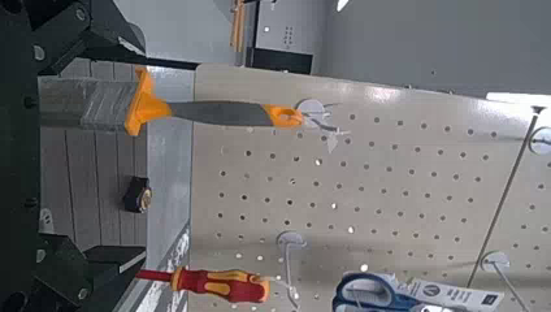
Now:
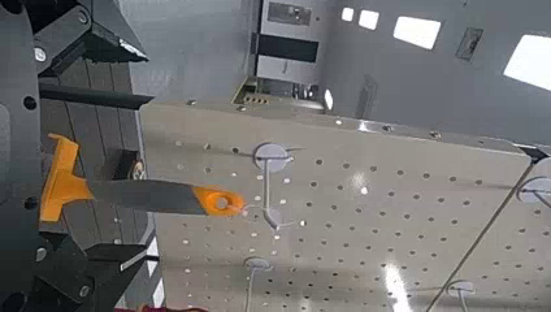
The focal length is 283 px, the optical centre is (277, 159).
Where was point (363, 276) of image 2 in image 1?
[397, 251]
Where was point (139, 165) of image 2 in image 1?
[148, 193]
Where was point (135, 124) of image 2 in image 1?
[146, 154]
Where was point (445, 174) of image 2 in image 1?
[463, 127]
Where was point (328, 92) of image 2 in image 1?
hidden
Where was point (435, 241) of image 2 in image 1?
[463, 202]
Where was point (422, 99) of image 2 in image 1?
hidden
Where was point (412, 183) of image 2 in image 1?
[435, 138]
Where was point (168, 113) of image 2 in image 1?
[221, 72]
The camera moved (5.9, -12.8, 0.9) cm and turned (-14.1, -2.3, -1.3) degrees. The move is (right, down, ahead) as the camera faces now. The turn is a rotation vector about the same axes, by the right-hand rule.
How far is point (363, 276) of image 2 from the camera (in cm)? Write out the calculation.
Match in image 1: (397, 251)
Lens distortion: small
Without the rotation = (397, 251) rotated by (14.1, 2.3, 1.3) degrees = (403, 182)
Parallax in y = 182 − 276 = -94 px
Pixels from centre = 182 − 159 = 23 px
Depth = (focal length × move down − pixels from centre × move ahead) ÷ parallax = (283 × (-12.8) − 23 × 0.9) ÷ (-94) = (-3622.4 − 20.7) ÷ (-94) = -3643.1 ÷ (-94) = 38.8 cm
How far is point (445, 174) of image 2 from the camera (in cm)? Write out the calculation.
Match in image 1: (463, 127)
Lens distortion: small
Without the rotation = (463, 127) rotated by (14.1, 2.3, 1.3) degrees = (493, 56)
Parallax in y = 56 − 174 = -118 px
Pixels from centre = 56 − 159 = -103 px
Depth = (focal length × move down − pixels from centre × move ahead) ÷ parallax = (283 × (-12.8) − (-103) × 0.9) ÷ (-118) = (-3622.4 − (-92.7)) ÷ (-118) = -3529.7 ÷ (-118) = 29.9 cm
